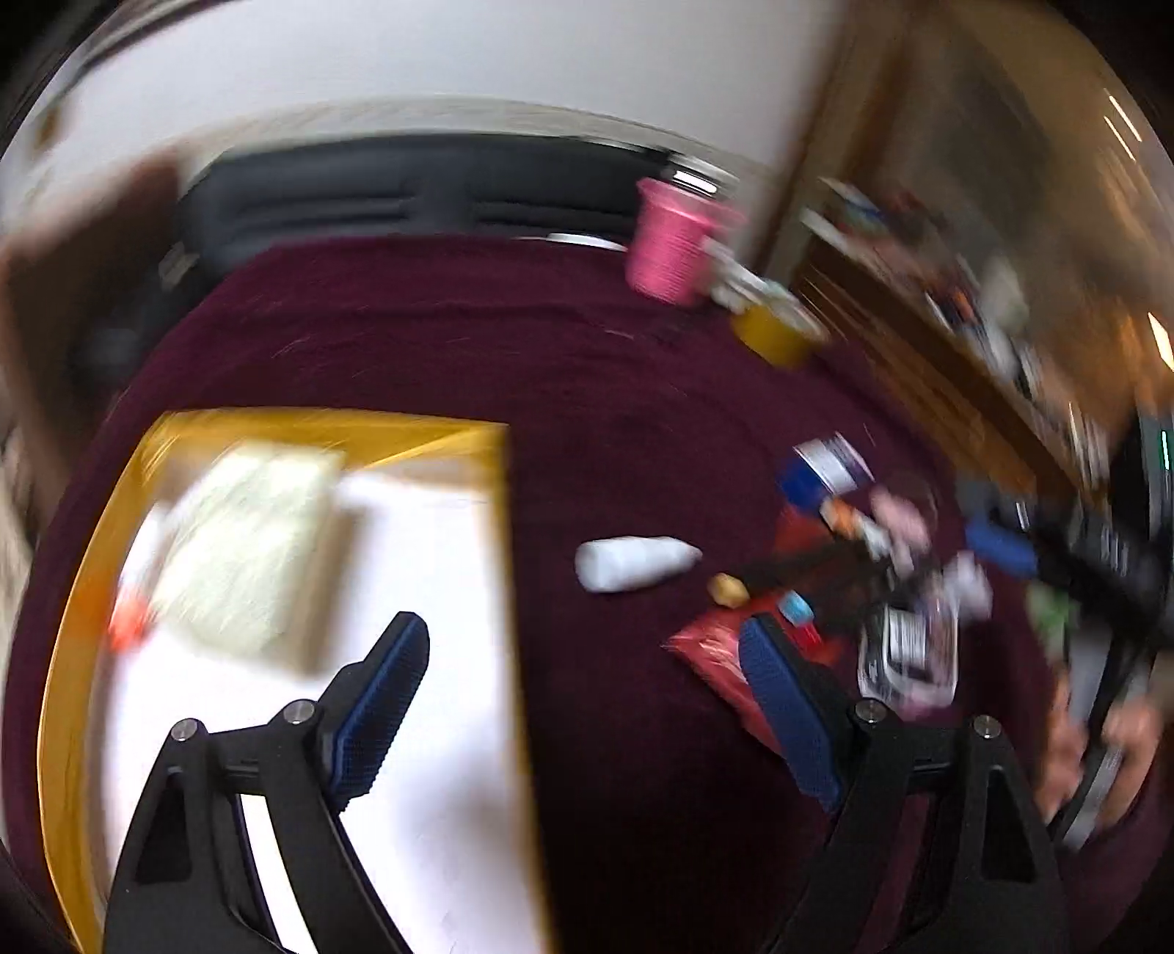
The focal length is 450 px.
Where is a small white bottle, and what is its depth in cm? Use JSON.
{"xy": [631, 562], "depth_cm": 22.8}
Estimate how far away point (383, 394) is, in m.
0.30
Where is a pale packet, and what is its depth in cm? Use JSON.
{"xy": [249, 543], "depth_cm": 15.3}
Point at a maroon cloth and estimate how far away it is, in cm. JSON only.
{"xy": [441, 344], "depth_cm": 35.5}
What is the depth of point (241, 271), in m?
0.40
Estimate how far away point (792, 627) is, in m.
0.20
